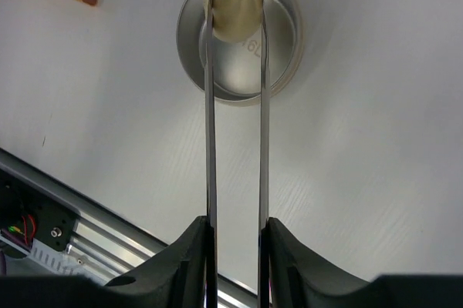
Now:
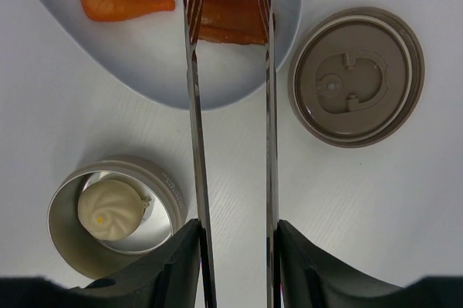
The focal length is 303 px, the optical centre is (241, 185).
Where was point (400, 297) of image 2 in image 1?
on the gripper
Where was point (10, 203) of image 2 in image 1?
[136, 48]
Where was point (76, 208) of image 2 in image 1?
[196, 39]
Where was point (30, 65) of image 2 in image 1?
out of view
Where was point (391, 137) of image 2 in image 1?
out of view
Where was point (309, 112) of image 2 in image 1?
out of view
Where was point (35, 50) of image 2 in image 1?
out of view
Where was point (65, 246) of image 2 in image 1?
[187, 65]
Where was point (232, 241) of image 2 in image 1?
[349, 85]
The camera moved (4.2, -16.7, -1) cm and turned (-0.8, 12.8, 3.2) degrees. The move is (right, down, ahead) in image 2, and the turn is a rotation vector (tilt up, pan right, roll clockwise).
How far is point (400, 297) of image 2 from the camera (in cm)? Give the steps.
Match in image 1: it moves with the camera, so can't triangulate
Depth ≈ 4.0 cm
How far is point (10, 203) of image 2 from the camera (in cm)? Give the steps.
Match in image 1: (136, 48)
Lens distortion: small
Without the rotation = (136, 48) rotated by (0.8, -12.8, -3.2) degrees = (42, 35)
Shift in y = 35 - 203 = -168 px
Pixels from centre = 35 - 185 = -150 px
Depth = (focal length × move down - pixels from centre × move ahead) / shift = (303 × (-16.7) - (-150) × (-1)) / (-168) = (-5060.1 - 150) / (-168) = -5210.1 / (-168) = 31.0 cm
